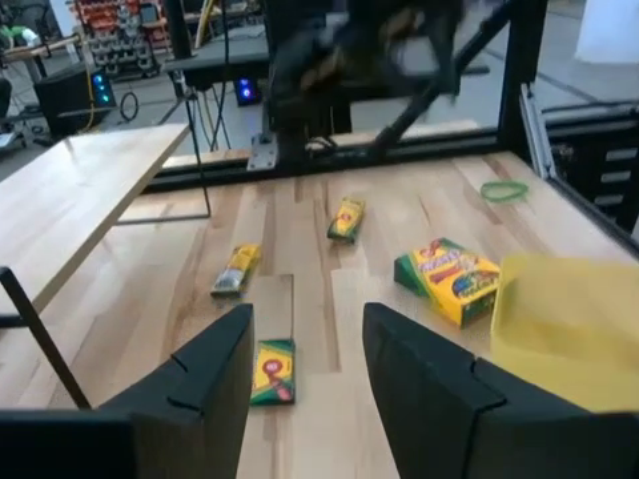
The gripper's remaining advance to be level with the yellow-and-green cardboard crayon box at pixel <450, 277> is 11.7 inches.
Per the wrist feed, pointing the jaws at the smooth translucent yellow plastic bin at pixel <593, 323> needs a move down.
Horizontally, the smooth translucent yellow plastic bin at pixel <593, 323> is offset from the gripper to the right.
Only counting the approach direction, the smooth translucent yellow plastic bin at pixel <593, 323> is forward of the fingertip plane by 9.4 inches.
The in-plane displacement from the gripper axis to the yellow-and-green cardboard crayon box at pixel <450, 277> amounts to 6.6 inches to the right and 4.9 inches down.
